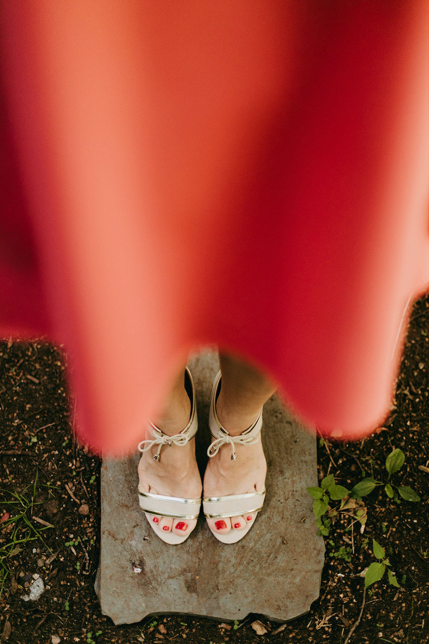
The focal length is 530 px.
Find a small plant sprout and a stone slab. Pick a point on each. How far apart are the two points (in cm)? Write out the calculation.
Small plant sprout: pixel (388, 487), depth ≈ 74.5 cm
Stone slab: pixel (203, 558), depth ≈ 70.3 cm
Gap in the image plane ≈ 27.4 cm
Depth gap = 74.5 - 70.3 = 4.2 cm
Distance = √(gap in the image plane² + depth gap²) = √(27.4² + 4.2²) = 27.7 cm
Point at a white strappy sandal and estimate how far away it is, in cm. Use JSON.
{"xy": [160, 500], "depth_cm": 69.5}
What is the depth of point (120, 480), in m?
0.742
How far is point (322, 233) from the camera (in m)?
0.398
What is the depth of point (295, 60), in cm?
36.0
